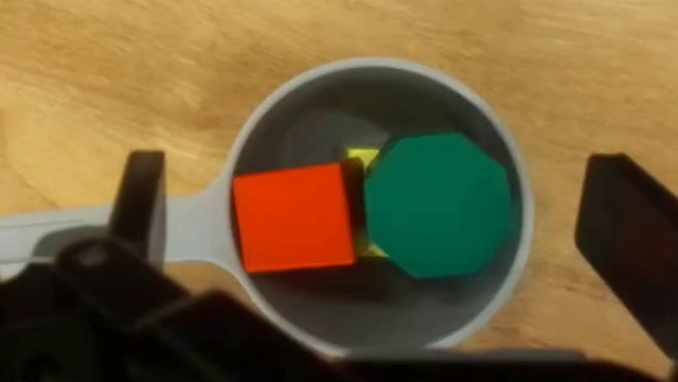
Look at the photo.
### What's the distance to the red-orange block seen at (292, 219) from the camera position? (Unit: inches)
I'd estimate 8.5 inches.

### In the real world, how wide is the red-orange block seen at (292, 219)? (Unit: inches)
Roughly 1.2 inches.

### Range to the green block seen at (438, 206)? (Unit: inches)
It's about 8.3 inches away.

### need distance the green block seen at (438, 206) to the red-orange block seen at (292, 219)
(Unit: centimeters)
I'd say 4.0 centimeters.

